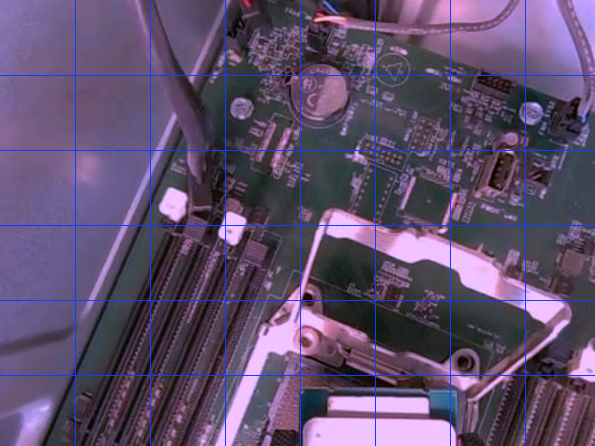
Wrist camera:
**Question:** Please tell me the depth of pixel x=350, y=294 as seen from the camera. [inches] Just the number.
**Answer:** 7.1

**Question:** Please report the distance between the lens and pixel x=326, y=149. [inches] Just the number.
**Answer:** 7.3

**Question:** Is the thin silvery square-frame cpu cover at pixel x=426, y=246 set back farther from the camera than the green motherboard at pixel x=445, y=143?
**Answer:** no

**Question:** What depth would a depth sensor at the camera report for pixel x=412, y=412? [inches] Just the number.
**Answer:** 5.2

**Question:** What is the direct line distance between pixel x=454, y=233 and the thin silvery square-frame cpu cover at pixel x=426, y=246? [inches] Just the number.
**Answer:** 2.4

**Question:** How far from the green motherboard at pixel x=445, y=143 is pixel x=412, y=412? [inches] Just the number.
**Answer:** 3.6

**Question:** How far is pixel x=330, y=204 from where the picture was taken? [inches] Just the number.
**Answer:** 7.2

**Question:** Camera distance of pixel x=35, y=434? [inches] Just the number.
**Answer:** 7.1

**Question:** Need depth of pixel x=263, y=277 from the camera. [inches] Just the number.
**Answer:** 7.0

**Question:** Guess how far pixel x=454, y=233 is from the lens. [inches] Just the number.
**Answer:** 7.0

